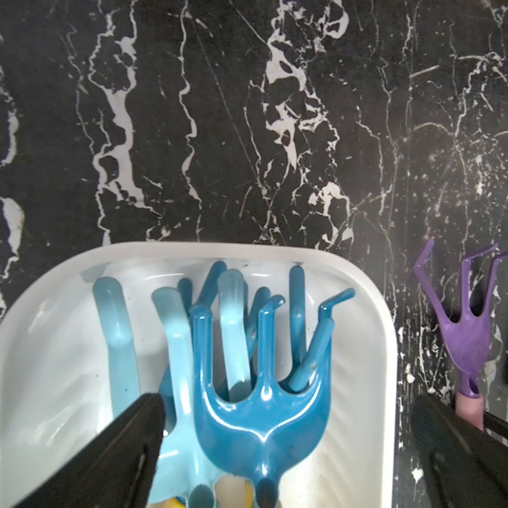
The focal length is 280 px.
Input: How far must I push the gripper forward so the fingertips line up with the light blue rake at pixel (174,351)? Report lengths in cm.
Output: Roughly 3.0cm.
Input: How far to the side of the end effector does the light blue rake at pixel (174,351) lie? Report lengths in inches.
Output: It comes to 2.0in left.
